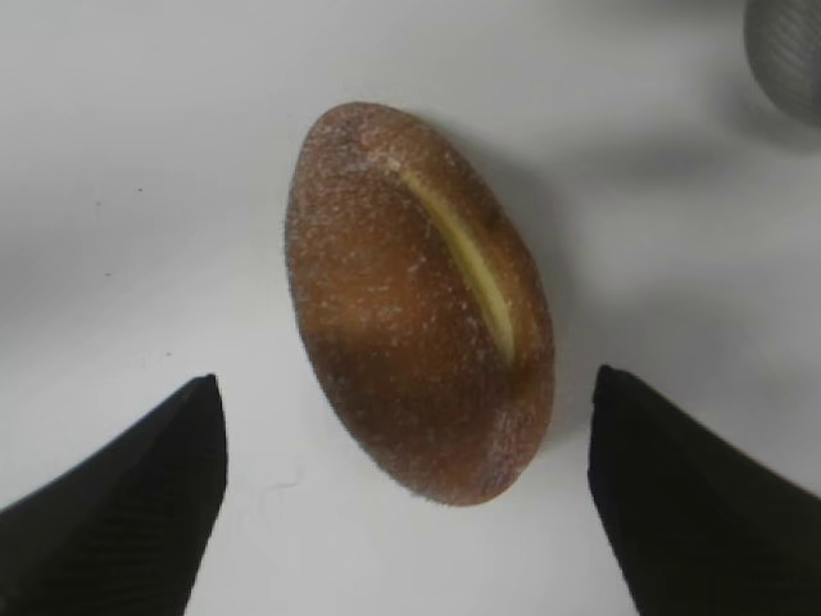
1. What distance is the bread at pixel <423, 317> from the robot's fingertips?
roughly 1 inch
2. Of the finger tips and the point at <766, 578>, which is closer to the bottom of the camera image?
the point at <766, 578>
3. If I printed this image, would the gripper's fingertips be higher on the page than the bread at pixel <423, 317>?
no
